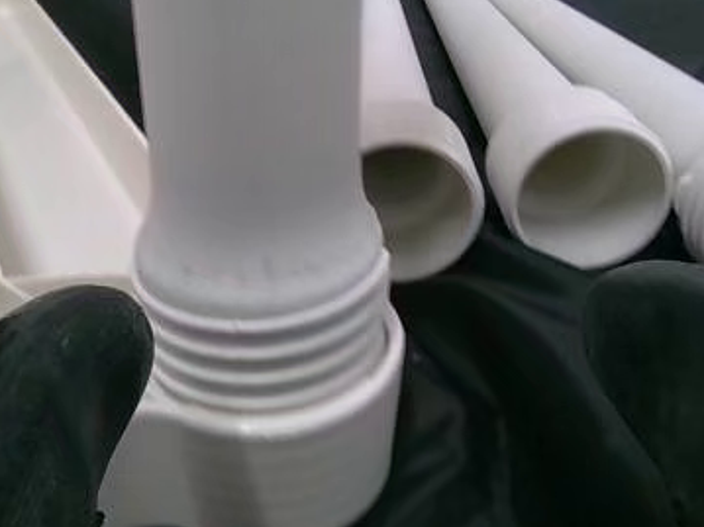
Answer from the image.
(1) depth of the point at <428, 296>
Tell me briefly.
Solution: 238 mm, roughly.
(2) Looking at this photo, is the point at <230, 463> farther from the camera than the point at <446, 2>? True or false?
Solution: false
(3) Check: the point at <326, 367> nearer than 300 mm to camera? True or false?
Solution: true
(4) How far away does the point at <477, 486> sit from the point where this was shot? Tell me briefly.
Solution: 180 mm.
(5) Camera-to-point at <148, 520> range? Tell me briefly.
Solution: 166 mm.
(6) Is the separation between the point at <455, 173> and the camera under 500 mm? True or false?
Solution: true
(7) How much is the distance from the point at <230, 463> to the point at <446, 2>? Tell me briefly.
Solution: 345 mm or so.
